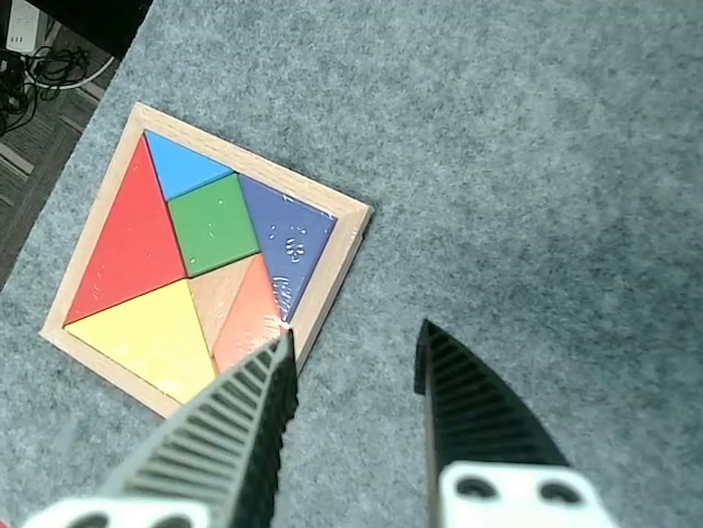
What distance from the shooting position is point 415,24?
0.19 metres

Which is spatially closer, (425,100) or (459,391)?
(459,391)

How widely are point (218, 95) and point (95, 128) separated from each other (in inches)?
2.52

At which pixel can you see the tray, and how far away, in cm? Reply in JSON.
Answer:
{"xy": [252, 166], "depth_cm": 20.3}

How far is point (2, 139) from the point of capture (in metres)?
1.15

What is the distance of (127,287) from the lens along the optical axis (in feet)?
0.71

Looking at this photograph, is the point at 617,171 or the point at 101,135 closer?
the point at 617,171

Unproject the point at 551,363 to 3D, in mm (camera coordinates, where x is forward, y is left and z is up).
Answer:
(183, -74, -36)

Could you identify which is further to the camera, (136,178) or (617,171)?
(136,178)

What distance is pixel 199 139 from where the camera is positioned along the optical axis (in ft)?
0.69

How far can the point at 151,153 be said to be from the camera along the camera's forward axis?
0.21m

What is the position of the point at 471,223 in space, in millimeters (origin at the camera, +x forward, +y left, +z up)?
(189, -46, 16)

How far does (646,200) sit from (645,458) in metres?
0.09

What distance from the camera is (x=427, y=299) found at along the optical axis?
193mm

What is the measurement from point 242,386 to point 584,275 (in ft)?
0.44

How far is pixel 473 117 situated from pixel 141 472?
0.529 feet

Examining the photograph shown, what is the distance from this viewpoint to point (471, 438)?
0.09 metres

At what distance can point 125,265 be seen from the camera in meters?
0.22
